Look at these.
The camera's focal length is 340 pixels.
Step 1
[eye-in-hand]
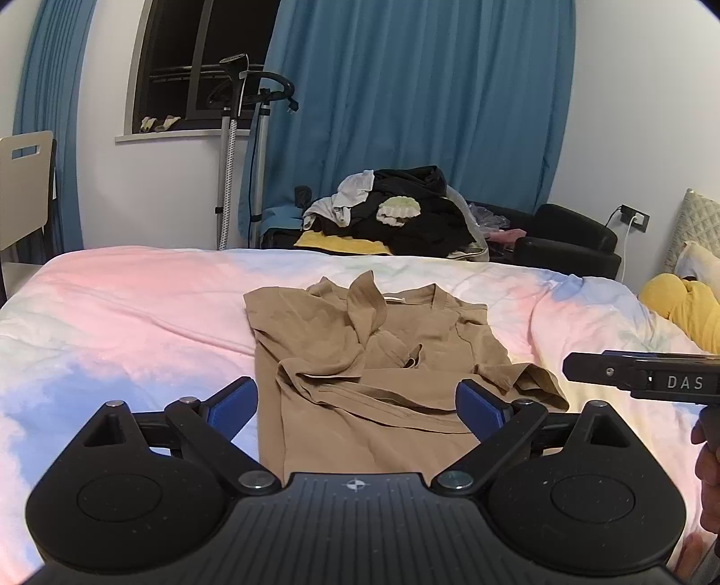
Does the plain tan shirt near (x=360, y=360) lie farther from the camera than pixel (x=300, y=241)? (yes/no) No.
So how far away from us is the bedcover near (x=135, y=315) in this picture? 0.365 meters.
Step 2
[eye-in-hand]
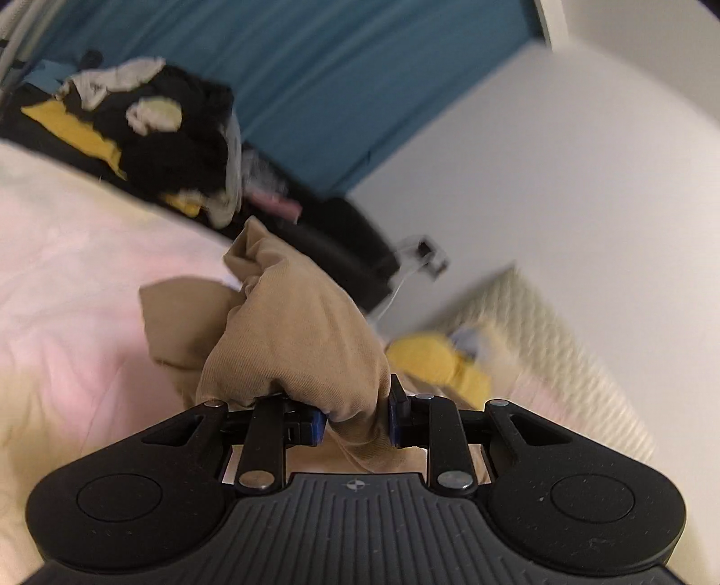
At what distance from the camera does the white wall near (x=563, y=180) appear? 1.180 meters.
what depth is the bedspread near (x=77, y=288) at 0.227 meters.
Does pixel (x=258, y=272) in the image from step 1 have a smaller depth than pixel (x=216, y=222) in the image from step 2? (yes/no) Yes.
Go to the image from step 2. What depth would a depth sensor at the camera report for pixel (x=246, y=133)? 1.277 meters.
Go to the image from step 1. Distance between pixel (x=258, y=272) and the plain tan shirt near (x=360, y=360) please 0.245 meters.
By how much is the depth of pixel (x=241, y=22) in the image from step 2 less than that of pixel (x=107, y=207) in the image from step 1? 0.442 meters.
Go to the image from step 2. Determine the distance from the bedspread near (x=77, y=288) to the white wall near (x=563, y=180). 1.573 meters.
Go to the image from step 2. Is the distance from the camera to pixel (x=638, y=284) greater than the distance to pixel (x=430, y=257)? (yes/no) No.
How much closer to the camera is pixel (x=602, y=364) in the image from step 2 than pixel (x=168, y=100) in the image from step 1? 0.345 meters.
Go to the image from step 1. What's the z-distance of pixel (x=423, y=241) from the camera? 1.155 meters.
